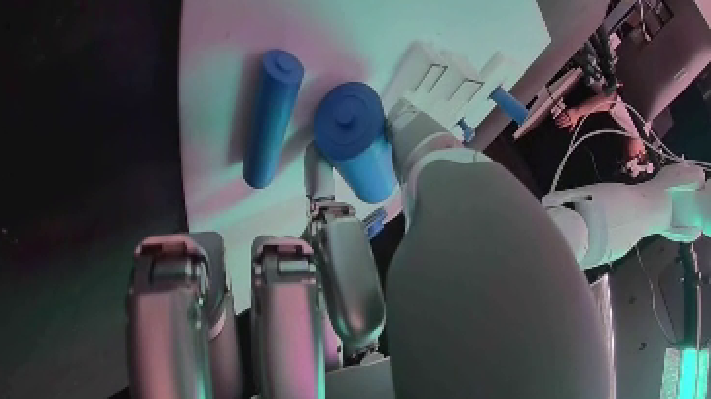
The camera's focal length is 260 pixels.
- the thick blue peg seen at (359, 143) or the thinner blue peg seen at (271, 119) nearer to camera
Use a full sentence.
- The thick blue peg seen at (359, 143) and the thinner blue peg seen at (271, 119) differ in depth, and the closer of them is the thinner blue peg.
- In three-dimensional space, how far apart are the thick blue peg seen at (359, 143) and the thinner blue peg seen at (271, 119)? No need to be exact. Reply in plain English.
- Straight-line distance, the thick blue peg seen at (359, 143) to the thinner blue peg seen at (271, 119): 47 millimetres.
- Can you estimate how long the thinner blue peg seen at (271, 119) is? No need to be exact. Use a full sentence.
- The object referred to as the thinner blue peg seen at (271, 119) is roughly 49 millimetres long.
